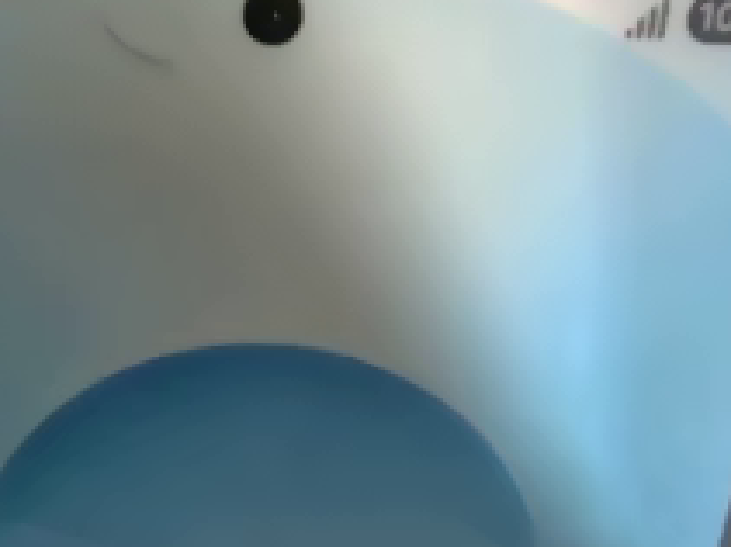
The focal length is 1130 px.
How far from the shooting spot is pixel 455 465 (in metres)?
0.078

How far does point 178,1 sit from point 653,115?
0.030m

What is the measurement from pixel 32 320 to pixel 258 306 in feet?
0.048

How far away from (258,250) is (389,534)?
0.023m

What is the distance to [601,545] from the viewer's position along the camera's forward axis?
0.081 meters

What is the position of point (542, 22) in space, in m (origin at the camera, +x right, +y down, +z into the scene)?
(0.010, -0.015, 0.070)

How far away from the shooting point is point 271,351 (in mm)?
74

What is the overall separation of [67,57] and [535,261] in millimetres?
32

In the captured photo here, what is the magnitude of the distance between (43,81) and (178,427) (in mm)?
24

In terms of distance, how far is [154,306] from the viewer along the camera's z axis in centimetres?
7.2

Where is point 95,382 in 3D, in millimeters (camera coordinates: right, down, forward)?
(-18, 7, 73)

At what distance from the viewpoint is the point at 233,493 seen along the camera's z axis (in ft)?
0.253

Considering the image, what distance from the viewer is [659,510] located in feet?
0.264

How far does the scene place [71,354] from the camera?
7.3 cm

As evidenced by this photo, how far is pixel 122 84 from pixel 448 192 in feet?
0.070

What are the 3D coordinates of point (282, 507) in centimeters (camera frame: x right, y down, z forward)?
(-0.6, 1.6, 7.8)

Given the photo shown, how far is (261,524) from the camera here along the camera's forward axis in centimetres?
7.8

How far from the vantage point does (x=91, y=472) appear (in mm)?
76
